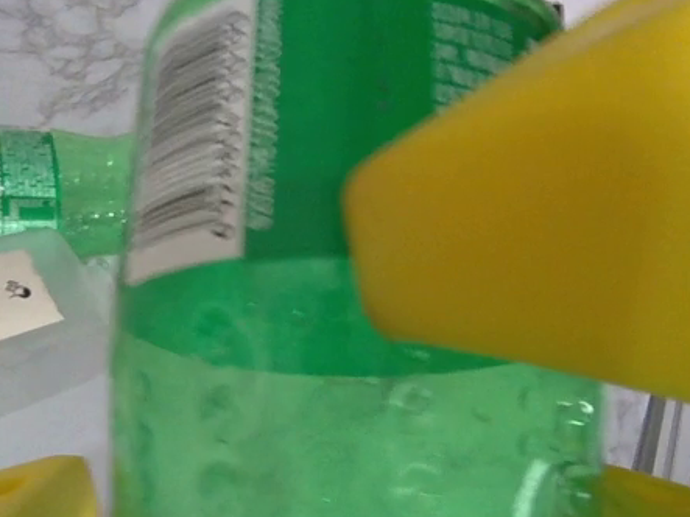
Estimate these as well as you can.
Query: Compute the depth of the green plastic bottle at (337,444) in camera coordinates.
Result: The green plastic bottle at (337,444) sits about 6.0 centimetres away.
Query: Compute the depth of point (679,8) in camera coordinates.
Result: Point (679,8) sits about 4.1 centimetres away.
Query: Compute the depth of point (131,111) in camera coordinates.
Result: Point (131,111) sits about 38.7 centimetres away.
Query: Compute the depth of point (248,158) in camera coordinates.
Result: Point (248,158) sits about 6.4 centimetres away.
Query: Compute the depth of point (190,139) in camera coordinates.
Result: Point (190,139) sits about 7.0 centimetres away.
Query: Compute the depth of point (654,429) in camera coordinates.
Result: Point (654,429) sits about 53.0 centimetres away.
